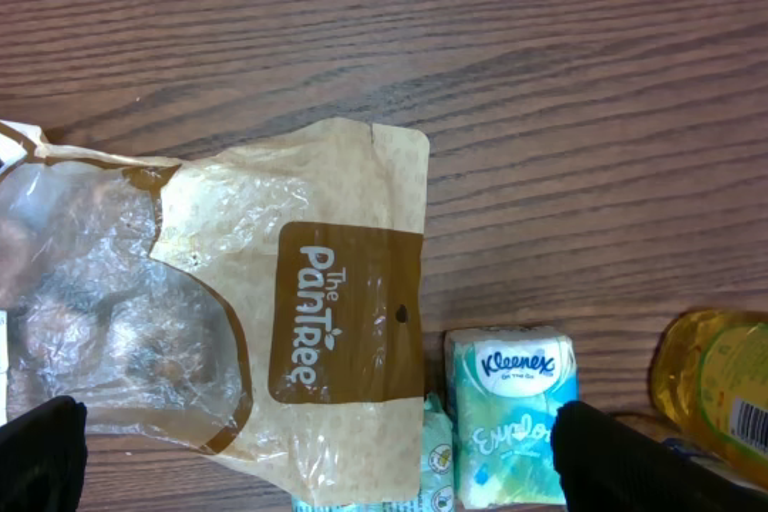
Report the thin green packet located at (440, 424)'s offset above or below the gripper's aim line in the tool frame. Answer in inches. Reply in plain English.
The up/down move of the end effector in its own frame that lines it up with the thin green packet located at (440, 424) is 3.0 in down.

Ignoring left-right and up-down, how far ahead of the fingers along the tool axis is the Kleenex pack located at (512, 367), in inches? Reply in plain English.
Measured along the approach axis, the fingertips are short of the Kleenex pack located at (512, 367) by 3.3 in.

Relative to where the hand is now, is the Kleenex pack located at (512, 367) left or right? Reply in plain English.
Relative to the end effector, the Kleenex pack located at (512, 367) falls on the right.

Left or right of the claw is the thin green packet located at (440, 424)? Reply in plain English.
Relative to the gripper, the thin green packet located at (440, 424) is on the right.

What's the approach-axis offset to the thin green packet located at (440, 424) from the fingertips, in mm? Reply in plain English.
Measured along the approach axis, the fingertips are short of the thin green packet located at (440, 424) by 76 mm.

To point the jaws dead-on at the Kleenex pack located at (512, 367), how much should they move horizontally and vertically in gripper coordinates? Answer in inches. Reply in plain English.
The alignment correction needed for the Kleenex pack located at (512, 367) in the gripper's frame is 3.0 in right and 2.1 in down.

